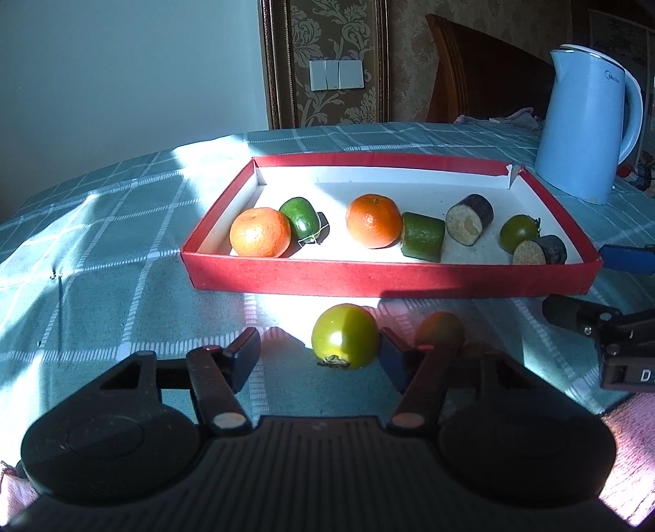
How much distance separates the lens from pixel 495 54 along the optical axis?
95.3 cm

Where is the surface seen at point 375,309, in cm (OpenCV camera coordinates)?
(3.6, 3.2, 18.9)

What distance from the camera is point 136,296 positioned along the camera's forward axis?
8.10 inches

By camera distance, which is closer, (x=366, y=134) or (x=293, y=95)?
(x=366, y=134)

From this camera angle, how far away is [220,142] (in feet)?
1.703

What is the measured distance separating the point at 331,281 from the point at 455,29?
3.956 feet

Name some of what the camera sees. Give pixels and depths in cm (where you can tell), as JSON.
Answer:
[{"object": "red tray", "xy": [286, 273], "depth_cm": 18.6}, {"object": "light blue kettle", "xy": [585, 122]}, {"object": "green tomato", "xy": [516, 232], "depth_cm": 20.9}, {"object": "yellow-green tomato", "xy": [346, 335], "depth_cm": 14.0}, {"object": "wooden chair", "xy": [471, 69], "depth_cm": 89.2}]

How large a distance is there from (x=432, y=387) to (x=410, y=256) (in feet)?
0.519

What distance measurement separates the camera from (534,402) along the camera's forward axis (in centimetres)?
5.5

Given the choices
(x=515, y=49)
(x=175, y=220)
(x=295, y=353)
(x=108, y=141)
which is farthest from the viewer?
(x=515, y=49)

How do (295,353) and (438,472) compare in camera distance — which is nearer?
(438,472)

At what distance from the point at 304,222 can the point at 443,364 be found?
169mm

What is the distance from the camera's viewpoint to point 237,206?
28.9 cm

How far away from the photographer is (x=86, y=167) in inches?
24.79

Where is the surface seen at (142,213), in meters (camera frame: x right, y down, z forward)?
(-0.212, -0.054, 0.321)

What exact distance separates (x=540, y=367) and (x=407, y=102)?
1.068 metres

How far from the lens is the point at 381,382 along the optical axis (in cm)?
14.9

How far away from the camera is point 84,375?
0.145 meters
